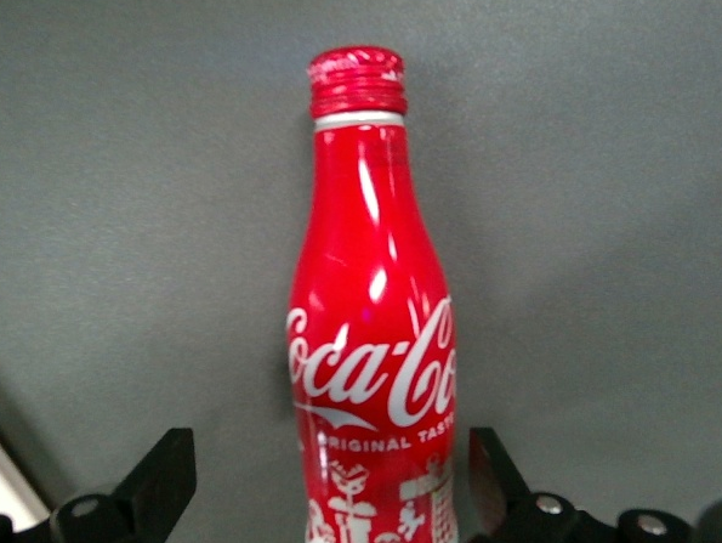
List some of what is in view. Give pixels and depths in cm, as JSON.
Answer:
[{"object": "bottle", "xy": [374, 349], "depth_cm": 12.8}]

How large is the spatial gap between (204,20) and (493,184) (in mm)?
112

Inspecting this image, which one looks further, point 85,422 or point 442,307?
point 85,422

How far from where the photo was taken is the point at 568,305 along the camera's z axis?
167 mm

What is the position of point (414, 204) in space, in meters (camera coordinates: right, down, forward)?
(0.016, -0.020, 0.140)

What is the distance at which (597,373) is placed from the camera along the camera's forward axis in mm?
171

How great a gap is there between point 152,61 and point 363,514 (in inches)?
6.34

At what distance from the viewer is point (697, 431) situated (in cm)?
17.3

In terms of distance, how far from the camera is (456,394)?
17.2 cm

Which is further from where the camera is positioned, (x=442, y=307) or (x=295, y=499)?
(x=295, y=499)

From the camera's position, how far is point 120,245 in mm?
165

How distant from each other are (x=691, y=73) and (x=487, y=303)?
10.2cm

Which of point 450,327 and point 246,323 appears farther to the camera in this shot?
point 246,323

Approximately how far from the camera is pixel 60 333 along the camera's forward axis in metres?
0.170

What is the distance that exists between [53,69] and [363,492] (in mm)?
172

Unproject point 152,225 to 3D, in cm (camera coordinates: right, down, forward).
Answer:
(-7.4, -1.6, 16.4)

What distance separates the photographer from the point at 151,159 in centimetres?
16.1

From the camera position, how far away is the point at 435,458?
14.0cm
